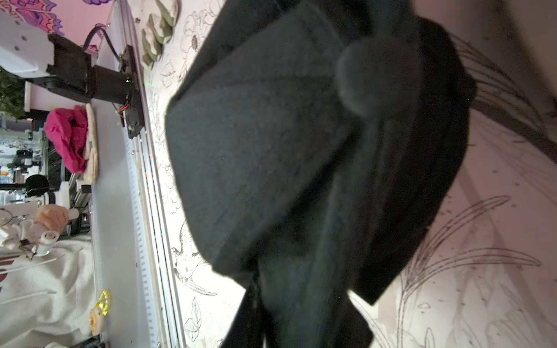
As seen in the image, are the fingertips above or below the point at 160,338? above
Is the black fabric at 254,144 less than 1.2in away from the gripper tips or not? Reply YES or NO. NO
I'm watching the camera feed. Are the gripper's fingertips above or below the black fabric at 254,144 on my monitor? below
